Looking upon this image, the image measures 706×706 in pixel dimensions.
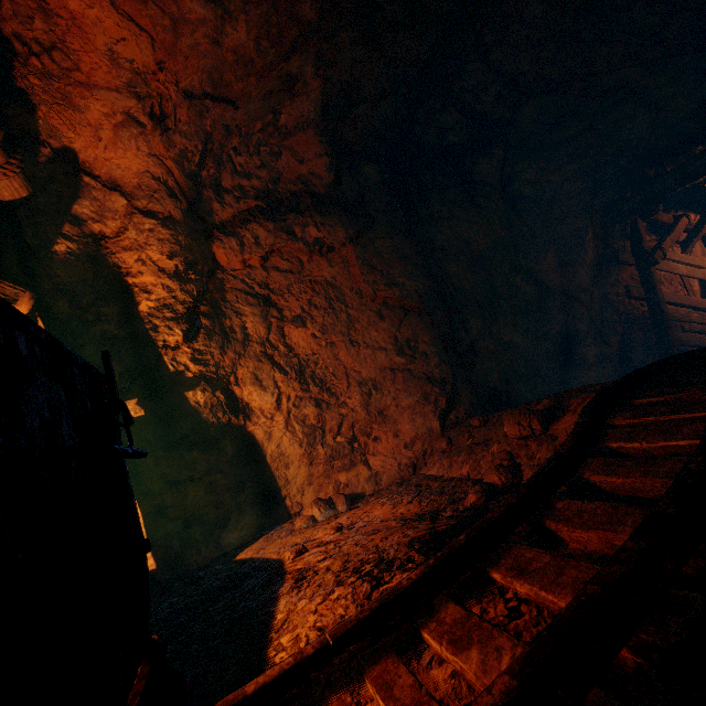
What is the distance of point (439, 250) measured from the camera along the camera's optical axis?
17.8 feet

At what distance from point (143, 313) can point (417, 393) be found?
10.4ft

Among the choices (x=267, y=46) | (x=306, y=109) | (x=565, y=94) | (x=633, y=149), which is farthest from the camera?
(x=633, y=149)

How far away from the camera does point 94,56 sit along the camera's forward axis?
2.83 m

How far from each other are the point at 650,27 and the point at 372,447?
6021 millimetres

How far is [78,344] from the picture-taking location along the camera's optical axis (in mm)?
3297

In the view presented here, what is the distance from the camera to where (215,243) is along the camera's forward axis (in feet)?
13.7

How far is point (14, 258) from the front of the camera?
3.03m

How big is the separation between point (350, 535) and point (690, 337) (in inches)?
295

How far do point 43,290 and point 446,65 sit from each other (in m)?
5.48

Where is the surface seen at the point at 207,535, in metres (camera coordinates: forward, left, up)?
(3.64, 1.49, -1.88)

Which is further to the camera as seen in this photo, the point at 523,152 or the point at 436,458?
the point at 523,152

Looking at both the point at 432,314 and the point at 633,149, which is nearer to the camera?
the point at 432,314

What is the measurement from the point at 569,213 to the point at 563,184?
0.53 m

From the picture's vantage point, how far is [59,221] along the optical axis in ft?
10.9

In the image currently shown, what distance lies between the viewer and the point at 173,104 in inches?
134

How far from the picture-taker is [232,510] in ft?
12.5

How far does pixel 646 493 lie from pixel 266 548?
305 cm

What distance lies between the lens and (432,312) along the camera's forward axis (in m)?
4.80

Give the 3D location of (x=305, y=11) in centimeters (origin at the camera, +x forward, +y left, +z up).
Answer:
(329, 45, 318)

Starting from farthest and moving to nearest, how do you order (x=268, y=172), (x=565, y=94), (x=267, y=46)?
(x=565, y=94), (x=268, y=172), (x=267, y=46)

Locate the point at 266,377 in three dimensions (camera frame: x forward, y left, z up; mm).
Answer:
(4184, 1026, -294)

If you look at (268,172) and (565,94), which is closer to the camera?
(268,172)
